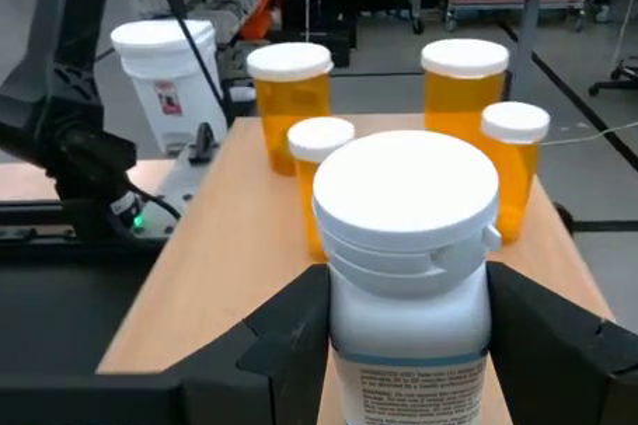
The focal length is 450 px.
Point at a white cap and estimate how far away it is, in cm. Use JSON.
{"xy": [467, 59], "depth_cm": 22.7}
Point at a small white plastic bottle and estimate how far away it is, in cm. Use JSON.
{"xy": [405, 184], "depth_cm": 9.0}
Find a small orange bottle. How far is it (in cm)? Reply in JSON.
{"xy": [319, 135], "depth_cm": 17.4}
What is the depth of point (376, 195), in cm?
8.8
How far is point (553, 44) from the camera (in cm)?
356.4
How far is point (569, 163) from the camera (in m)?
2.169
